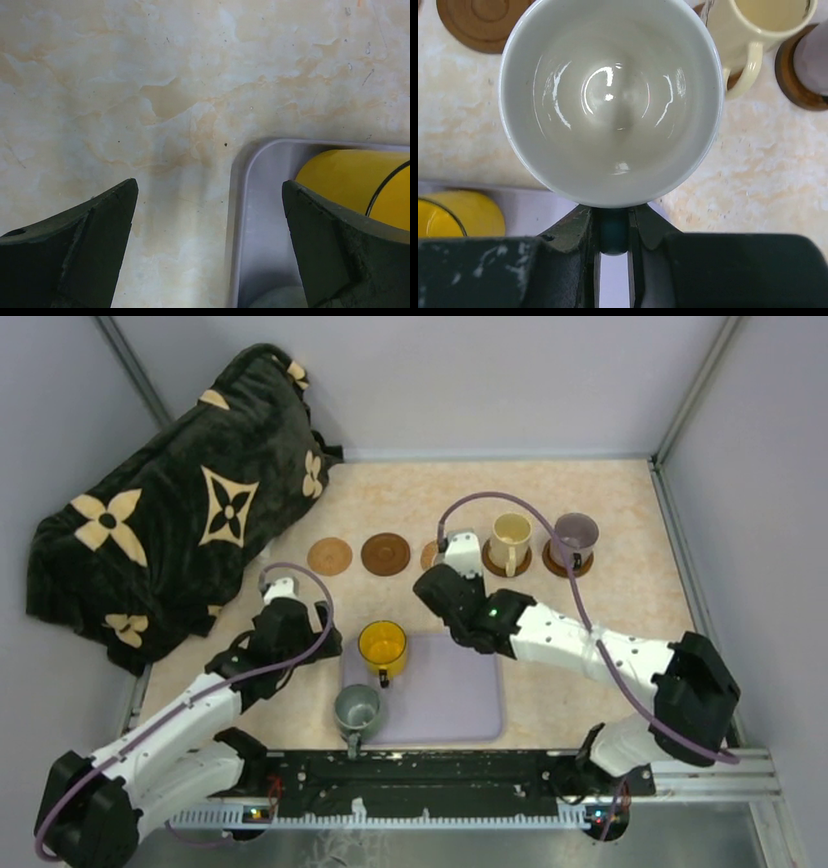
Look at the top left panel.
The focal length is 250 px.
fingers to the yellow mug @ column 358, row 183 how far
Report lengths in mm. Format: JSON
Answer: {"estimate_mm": 89}
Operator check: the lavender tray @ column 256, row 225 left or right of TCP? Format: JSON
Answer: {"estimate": "right"}
